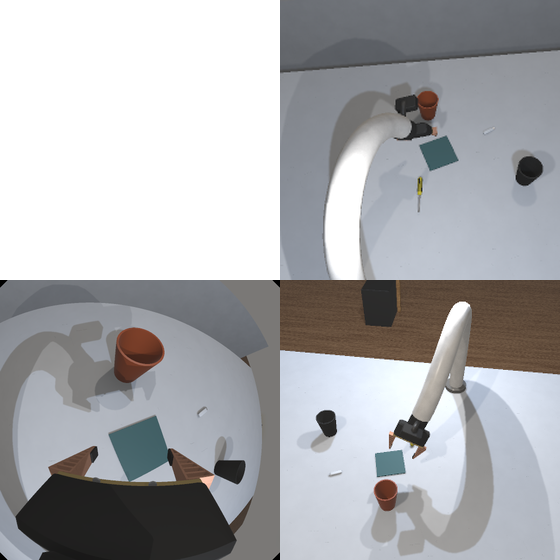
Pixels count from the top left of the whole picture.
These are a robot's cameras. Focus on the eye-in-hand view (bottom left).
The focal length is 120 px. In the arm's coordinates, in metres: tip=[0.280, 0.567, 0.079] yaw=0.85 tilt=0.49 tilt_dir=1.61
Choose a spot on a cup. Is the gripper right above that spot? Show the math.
Cup: at (138, 351)
Where the gripper would land: (118, 443)
Offset right in the image ≈ 0.020 m
Offset up in the image ≈ 0.160 m
Image right, in the arm's axes = (cos(yaw), sin(yaw)) = (cos(0.85), sin(0.85)) = (0.660, 0.751)
Image up, in the arm's axes = (-sin(yaw), cos(yaw)) = (-0.751, 0.660)
Move = offset right × image right + offset up × image up = 0.020 × (0.660, 0.751) + 0.160 × (-0.751, 0.660) = (-0.107, 0.121) m
Target = tip + move = (0.280, 0.567) + (-0.107, 0.121) = (0.173, 0.688) m
Length of the move = √((-0.107)² + 0.121²) = 0.162 m
Lined up (within 0.02 m)? 0.162 ≥ 0.02, so no
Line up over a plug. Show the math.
Plug: at (202, 412)
Where the gripper would land: (118, 443)
Offset right in the image ≈ 0.204 m
Offset up in the image ≈ 0.070 m
Image right, in the arm's axes = (cos(yaw), sin(yaw)) = (cos(0.85), sin(0.85)) = (0.660, 0.751)
Image up, in the arm's axes = (-sin(yaw), cos(yaw)) = (-0.751, 0.660)
Move = offset right × image right + offset up × image up = 0.204 × (0.660, 0.751) + 0.070 × (-0.751, 0.660) = (0.082, 0.199) m
Target = tip + move = (0.280, 0.567) + (0.082, 0.199) = (0.362, 0.766) m
Length of the move = √(0.082² + 0.199²) = 0.215 m
Lined up to begin with (within 0.02 m)? 0.215 ≥ 0.02, so no
